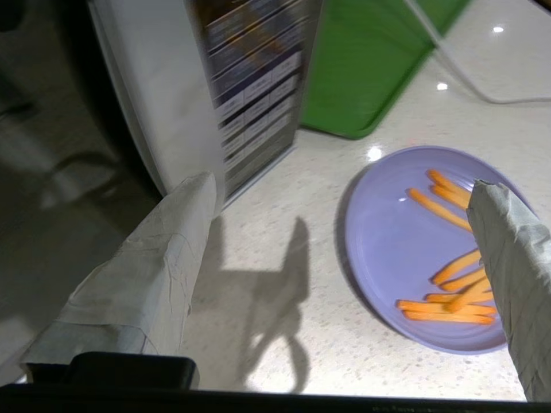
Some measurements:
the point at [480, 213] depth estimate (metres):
0.11
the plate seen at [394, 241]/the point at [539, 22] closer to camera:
plate seen at [394, 241]
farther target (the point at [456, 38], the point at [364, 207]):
point at [456, 38]
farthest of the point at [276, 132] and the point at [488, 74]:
point at [488, 74]
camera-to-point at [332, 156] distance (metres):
0.37
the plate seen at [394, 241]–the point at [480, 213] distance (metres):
0.23
